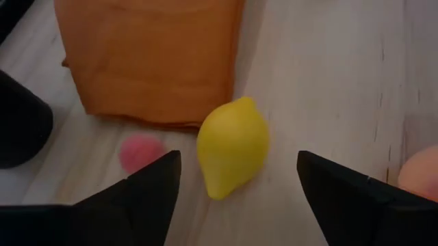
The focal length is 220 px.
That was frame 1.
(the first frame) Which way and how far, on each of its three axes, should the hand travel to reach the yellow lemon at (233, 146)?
Left 0.3 cm, up 0.4 cm, forward 1.1 cm.
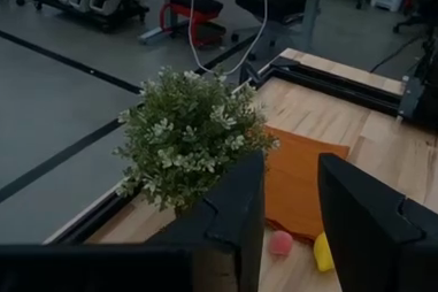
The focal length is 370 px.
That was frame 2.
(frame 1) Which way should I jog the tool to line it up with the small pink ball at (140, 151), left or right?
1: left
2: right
1
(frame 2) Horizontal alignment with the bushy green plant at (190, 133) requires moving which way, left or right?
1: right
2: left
2
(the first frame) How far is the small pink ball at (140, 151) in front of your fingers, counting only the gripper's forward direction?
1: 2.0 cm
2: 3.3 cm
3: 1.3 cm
2
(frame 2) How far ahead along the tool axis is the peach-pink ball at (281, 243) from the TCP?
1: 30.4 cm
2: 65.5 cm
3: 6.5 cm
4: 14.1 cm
1
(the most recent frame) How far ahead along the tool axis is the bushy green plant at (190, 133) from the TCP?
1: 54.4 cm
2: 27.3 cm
2
